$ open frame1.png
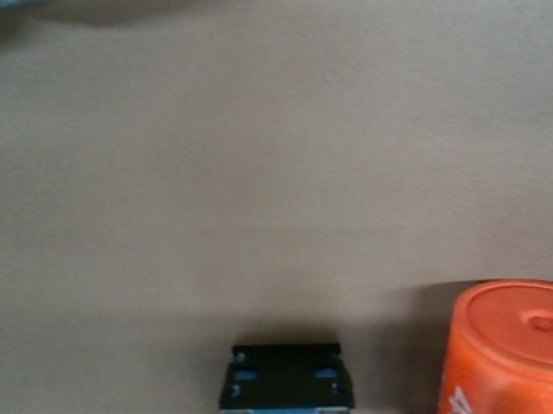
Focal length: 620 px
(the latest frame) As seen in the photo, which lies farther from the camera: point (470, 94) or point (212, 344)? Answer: Point (212, 344)
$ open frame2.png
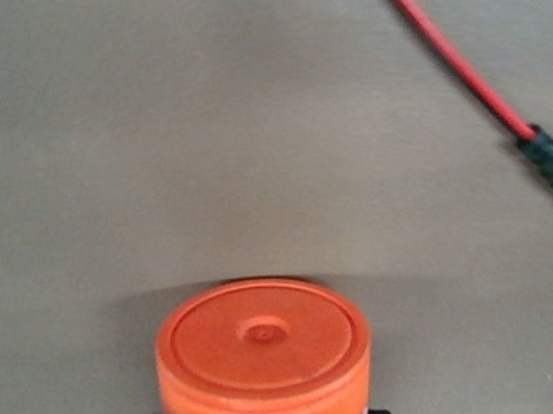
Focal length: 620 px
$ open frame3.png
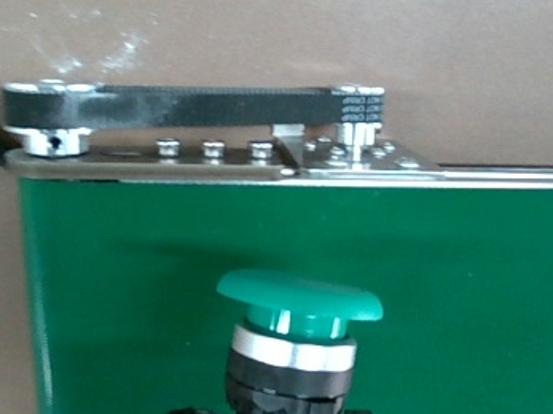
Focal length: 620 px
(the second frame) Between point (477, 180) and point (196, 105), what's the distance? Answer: 0.070 meters
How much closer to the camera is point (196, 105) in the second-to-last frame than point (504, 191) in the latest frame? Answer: 0.065 meters
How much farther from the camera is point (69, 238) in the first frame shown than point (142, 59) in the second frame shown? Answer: 0.037 meters
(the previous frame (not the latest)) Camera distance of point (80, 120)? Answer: 0.137 meters
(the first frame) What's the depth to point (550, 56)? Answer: 0.148 meters
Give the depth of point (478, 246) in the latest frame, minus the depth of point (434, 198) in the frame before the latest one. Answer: 0.056 meters
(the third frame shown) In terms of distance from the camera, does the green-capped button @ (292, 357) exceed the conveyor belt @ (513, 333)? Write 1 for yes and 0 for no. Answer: 0
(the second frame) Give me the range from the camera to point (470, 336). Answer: 0.168 meters
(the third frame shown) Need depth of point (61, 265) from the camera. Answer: 0.193 meters
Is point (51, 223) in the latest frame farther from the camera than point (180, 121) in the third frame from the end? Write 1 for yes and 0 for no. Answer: 1
